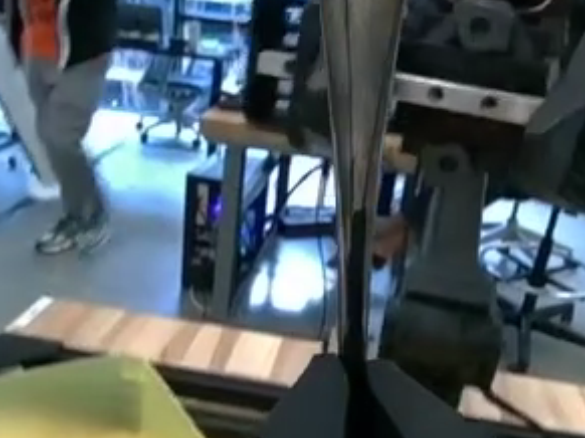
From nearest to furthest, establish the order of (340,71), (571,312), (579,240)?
(340,71) → (571,312) → (579,240)

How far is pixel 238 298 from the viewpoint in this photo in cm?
234.0

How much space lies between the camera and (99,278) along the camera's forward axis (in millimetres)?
2559

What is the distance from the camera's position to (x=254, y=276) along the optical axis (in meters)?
2.522

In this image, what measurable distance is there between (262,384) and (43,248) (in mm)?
2434

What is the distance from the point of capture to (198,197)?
2397 mm

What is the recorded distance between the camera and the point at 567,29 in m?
0.249

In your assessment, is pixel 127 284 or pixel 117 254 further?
pixel 117 254

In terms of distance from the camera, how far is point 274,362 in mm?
616

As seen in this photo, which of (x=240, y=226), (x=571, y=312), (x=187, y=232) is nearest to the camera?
(x=240, y=226)

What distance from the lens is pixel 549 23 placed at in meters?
0.248

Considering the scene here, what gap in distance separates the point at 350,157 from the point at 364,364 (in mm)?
33

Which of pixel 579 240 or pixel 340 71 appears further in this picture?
pixel 579 240

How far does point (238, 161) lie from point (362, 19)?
1769 millimetres

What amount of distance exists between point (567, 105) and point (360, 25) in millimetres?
153

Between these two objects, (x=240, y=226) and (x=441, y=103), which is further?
(x=240, y=226)

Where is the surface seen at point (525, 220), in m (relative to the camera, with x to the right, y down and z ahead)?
(1.150, 0.009, 3.217)

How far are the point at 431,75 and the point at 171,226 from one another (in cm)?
299.5

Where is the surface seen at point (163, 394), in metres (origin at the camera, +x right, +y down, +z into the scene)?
(-0.093, 0.128, 0.464)

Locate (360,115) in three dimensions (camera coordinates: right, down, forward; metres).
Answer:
(0.011, -0.016, 0.104)

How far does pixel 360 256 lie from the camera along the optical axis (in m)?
0.104

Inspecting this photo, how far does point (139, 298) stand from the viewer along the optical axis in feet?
8.026

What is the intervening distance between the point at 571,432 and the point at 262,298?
1876mm
